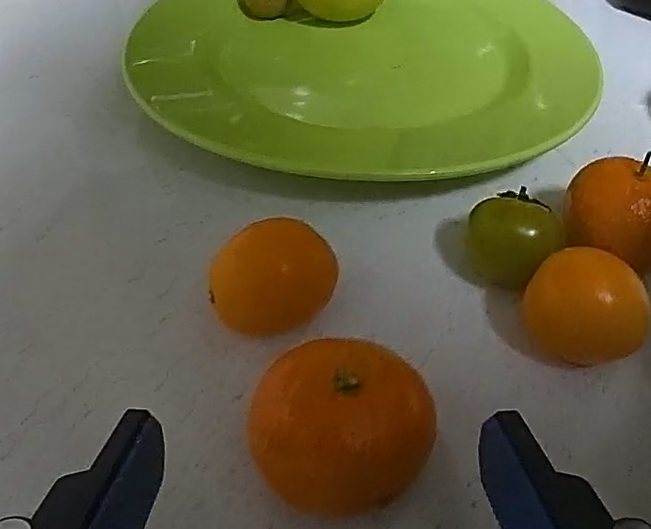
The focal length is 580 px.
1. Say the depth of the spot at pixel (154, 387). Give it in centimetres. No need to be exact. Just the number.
15
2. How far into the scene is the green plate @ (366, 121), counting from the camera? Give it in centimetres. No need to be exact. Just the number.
22
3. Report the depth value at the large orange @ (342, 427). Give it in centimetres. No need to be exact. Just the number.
11
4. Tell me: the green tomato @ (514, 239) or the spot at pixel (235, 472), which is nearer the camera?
spot at pixel (235, 472)
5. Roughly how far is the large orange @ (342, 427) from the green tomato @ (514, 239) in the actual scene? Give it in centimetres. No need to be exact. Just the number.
8
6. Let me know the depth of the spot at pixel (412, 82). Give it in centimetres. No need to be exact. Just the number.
24
